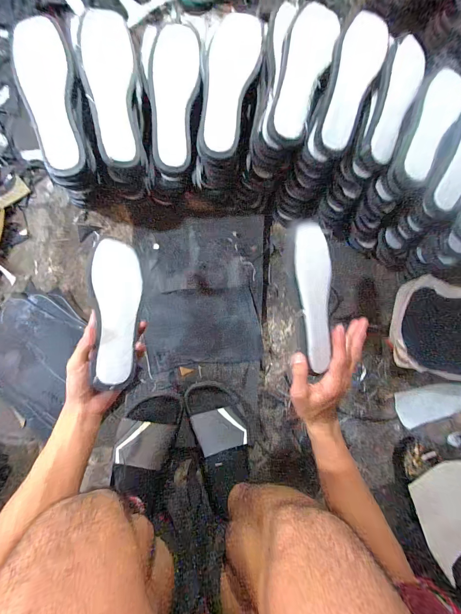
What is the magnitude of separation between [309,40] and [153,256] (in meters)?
0.450

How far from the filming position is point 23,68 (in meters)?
0.388

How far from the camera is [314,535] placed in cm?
18.9

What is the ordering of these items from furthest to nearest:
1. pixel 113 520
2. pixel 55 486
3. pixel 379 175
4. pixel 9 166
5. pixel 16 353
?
pixel 9 166, pixel 16 353, pixel 379 175, pixel 55 486, pixel 113 520

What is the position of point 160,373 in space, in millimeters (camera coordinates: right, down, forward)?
(-149, 140, 558)

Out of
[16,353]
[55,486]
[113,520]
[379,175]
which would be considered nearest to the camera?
[113,520]

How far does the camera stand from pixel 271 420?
60.2cm

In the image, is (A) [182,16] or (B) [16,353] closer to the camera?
(B) [16,353]

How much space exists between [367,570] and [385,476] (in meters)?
0.552

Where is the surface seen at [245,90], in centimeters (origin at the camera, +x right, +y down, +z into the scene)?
(2.5, -34.8, 42.5)

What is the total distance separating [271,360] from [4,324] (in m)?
0.547

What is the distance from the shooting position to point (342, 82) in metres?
0.407

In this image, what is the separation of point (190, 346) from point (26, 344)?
312 mm

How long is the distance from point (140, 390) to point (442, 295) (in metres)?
0.726

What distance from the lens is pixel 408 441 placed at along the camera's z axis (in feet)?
2.079

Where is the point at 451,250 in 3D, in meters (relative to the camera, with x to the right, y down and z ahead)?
(0.423, -0.107, 0.505)

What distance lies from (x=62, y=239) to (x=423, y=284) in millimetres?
822

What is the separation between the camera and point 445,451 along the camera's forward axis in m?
0.648

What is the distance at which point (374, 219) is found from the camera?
0.545 meters

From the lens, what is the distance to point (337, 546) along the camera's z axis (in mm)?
181

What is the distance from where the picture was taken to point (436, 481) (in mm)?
644

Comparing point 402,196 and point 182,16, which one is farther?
point 182,16
